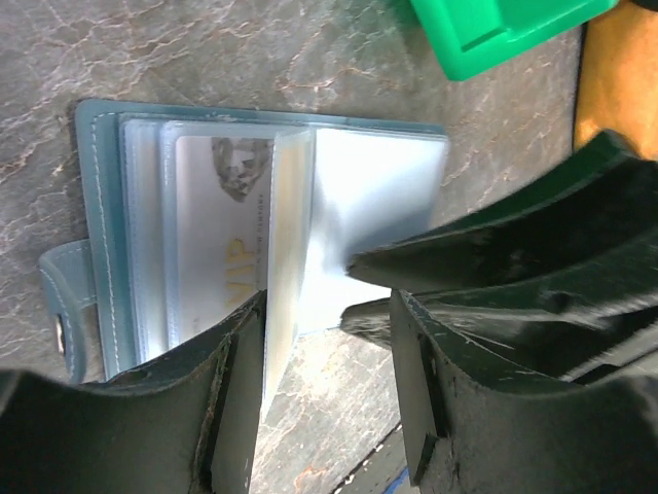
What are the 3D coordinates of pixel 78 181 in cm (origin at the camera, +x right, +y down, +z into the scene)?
(-7.6, -2.0, 11.8)

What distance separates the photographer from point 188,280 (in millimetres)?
140

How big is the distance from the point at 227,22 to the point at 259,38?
1.3 cm

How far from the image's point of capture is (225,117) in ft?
0.470

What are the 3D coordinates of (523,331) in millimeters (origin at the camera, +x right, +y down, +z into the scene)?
(72, 32, 153)

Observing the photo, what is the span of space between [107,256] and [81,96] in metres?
0.048

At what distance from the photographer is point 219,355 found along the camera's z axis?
0.087 m

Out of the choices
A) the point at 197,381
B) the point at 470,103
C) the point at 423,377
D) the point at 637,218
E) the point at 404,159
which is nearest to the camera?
the point at 197,381

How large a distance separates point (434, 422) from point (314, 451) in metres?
0.184

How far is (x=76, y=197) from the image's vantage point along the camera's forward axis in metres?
0.118

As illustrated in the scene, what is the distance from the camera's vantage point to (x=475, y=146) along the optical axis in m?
0.271

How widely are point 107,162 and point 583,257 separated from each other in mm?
173

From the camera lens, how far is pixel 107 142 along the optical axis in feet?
0.390

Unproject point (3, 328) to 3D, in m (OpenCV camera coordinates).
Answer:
(-0.096, 0.023, 0.115)

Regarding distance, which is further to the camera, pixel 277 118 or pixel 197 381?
pixel 277 118

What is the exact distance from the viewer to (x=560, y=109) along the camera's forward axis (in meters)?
0.356

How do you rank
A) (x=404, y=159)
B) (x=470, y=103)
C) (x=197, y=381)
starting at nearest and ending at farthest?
1. (x=197, y=381)
2. (x=404, y=159)
3. (x=470, y=103)

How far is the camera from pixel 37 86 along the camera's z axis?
105 mm

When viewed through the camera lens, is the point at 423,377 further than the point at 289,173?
No

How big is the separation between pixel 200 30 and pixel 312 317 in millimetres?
131

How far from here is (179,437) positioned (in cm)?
6.0

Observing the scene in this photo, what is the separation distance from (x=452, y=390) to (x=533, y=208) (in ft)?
0.378

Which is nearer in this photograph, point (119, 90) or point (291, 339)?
point (119, 90)
